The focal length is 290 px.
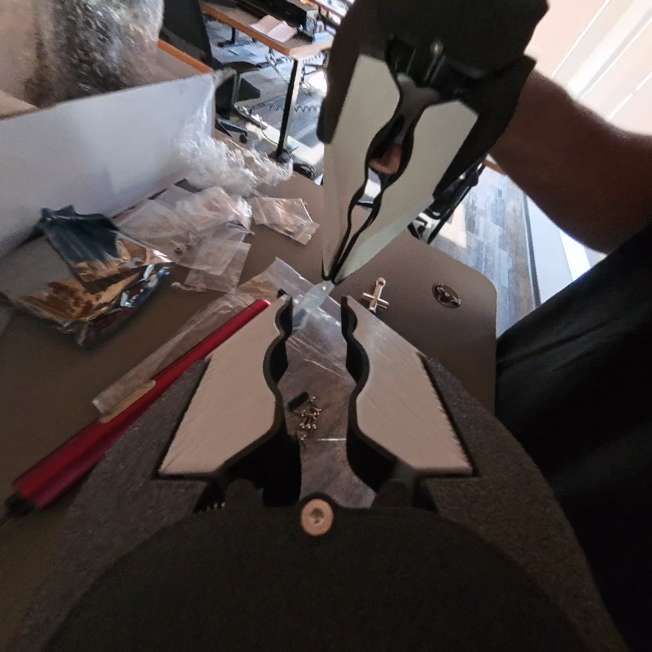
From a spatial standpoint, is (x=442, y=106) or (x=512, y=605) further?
(x=442, y=106)

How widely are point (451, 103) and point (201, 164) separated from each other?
0.234 m

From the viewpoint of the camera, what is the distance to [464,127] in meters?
0.141

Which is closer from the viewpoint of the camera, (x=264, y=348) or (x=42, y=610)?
(x=42, y=610)

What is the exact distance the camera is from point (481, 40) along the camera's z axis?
132 millimetres

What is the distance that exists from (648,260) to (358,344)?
0.253 meters

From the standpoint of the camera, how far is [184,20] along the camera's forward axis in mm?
1481

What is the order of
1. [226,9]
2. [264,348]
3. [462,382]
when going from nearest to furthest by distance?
[264,348] → [462,382] → [226,9]

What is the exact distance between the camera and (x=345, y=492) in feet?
0.595

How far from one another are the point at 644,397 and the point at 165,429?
0.785 feet

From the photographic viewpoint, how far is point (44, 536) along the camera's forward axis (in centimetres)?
13.1

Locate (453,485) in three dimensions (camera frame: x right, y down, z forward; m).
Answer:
(0.026, 0.033, 0.061)

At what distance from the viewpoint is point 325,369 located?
8.92 inches

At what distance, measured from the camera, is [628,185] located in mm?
253

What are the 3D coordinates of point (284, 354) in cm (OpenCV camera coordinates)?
(-1.5, 1.1, 10.5)

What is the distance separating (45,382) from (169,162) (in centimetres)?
21.3

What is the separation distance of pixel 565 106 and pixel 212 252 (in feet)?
1.008

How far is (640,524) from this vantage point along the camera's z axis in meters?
0.147

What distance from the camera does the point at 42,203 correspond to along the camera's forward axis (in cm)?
19.0

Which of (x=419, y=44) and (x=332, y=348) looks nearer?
(x=419, y=44)

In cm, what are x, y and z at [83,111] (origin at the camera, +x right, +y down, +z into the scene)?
(-15.3, -13.4, 18.4)

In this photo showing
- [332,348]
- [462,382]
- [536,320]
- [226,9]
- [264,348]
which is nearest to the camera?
[264,348]

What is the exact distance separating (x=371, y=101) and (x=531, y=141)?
7.70 inches
